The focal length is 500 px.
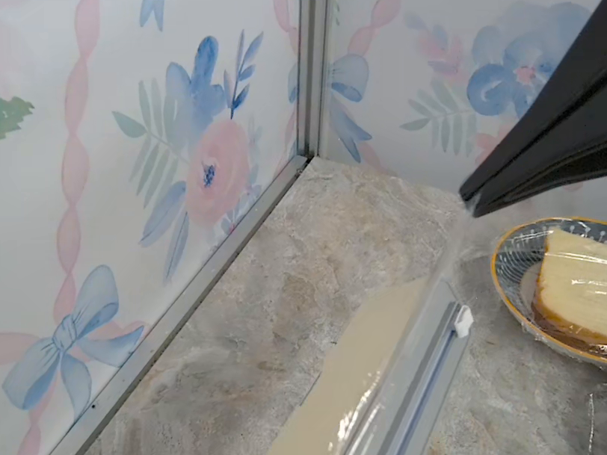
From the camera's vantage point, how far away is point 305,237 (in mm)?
661

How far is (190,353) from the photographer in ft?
1.671

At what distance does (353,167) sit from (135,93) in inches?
15.42

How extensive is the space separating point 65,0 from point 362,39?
1.521 ft

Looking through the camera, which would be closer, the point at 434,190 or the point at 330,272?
the point at 330,272

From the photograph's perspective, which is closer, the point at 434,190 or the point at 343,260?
the point at 343,260

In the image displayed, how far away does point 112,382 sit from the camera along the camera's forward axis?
0.490 meters

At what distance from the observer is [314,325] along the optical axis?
1.796 ft

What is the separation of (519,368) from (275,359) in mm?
245

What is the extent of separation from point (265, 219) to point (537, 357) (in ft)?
1.188

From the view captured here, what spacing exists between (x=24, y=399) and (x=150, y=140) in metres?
0.252

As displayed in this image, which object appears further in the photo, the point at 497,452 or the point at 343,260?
the point at 343,260

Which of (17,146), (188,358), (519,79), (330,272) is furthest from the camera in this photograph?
(519,79)

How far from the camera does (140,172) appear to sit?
1.590ft

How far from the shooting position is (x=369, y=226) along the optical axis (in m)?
0.683

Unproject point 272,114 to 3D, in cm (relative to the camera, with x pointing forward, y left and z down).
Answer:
(73.2, 4.8, -14.1)

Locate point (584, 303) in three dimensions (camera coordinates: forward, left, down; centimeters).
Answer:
(52.7, -27.5, 7.6)

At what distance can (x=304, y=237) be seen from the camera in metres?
0.661

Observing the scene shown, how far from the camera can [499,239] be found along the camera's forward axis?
61.1 centimetres

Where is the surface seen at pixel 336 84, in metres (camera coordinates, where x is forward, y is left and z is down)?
(0.801, -0.042, -0.192)

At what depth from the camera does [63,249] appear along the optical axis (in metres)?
0.410

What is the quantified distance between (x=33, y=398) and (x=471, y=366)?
1.382 ft

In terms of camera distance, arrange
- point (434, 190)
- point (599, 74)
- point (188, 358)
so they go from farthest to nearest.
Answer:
point (434, 190) → point (188, 358) → point (599, 74)
